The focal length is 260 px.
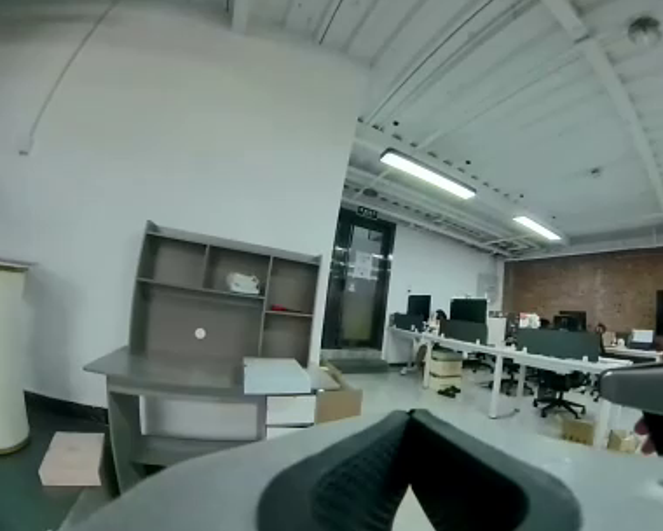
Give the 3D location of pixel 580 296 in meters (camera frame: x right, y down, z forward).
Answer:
(4.433, 0.513, 3.371)

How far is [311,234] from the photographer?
1.553 metres

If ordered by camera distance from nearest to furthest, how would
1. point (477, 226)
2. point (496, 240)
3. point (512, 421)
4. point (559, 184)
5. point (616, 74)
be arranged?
point (616, 74) < point (512, 421) < point (559, 184) < point (477, 226) < point (496, 240)

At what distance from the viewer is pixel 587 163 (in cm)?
189.3

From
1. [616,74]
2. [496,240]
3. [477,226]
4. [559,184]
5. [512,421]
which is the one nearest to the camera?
[616,74]

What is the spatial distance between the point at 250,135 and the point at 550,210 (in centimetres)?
412.8

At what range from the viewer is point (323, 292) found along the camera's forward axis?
1550mm

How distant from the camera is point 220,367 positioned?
1168 millimetres

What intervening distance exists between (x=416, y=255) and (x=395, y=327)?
1.429m

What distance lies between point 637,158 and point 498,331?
2.459m

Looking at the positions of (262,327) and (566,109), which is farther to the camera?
(566,109)

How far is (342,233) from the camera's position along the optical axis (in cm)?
441.3

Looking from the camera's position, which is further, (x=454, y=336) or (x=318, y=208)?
(x=454, y=336)

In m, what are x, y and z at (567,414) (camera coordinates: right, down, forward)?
(2.497, 1.683, 1.859)

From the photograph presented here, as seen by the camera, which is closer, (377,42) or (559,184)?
(377,42)

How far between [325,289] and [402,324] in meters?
2.796

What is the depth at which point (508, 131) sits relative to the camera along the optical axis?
2.002 metres

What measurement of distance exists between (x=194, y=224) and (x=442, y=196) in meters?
3.271

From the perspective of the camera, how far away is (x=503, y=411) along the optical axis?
2.217 m

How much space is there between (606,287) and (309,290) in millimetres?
4969

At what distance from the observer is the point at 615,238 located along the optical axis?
287.3 cm

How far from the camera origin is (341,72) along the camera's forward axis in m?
1.700

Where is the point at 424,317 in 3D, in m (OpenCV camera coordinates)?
(1.324, 0.750, 3.586)
